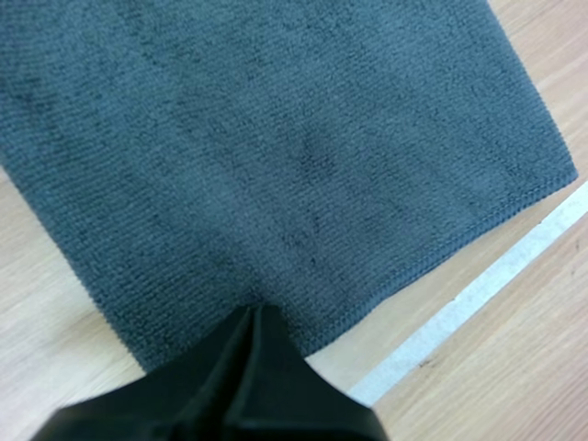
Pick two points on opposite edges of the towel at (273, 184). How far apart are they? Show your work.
True size ≈ 20.6 cm
Edge pixels: (15, 184), (567, 184)
Size in pixels = 567 - 15 = 552 px
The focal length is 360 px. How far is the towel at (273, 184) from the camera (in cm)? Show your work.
Depth = focal length · true size / size in pixels = 360 · 20.6 / 552 = 13.4 cm
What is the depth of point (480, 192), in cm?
14.0
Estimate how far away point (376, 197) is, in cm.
13.2
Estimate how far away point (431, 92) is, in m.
0.139
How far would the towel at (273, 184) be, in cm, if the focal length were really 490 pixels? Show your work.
Depth = focal length · true size / size in pixels = 490 · 20.6 / 552 = 18.3 cm
